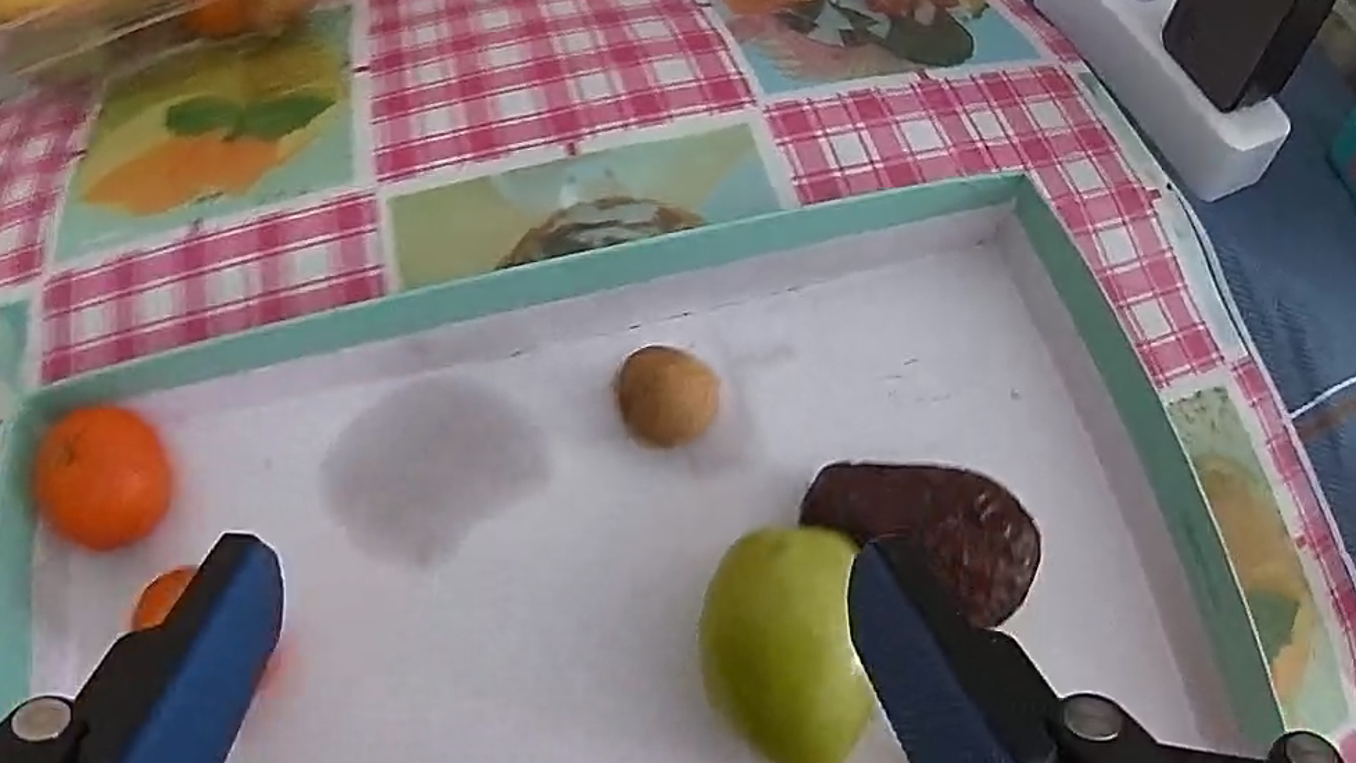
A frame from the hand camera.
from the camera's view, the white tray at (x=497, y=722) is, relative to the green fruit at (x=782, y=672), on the left.
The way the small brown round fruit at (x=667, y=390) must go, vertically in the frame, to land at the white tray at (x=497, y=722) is down.
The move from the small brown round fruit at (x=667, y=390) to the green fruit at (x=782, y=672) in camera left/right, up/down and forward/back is 1.7 cm right, 5.0 cm down and 4.6 cm back.
